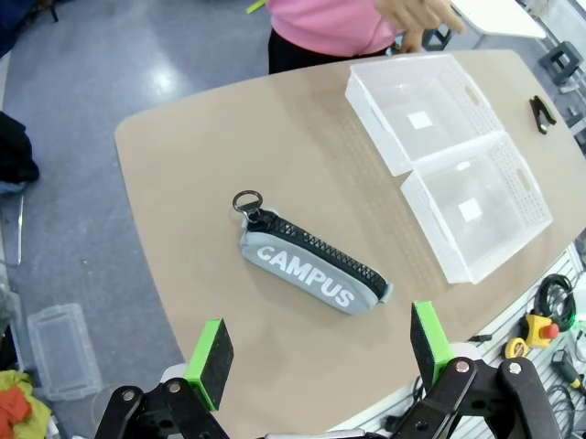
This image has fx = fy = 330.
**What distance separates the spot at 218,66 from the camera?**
169.3 cm

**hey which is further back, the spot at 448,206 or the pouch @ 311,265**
the spot at 448,206

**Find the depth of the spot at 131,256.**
131.0 cm

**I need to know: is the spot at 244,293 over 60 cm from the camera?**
no

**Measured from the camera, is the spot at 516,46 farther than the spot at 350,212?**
yes

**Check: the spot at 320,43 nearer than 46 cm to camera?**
no

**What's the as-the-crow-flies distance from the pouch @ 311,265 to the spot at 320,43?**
59.2 cm

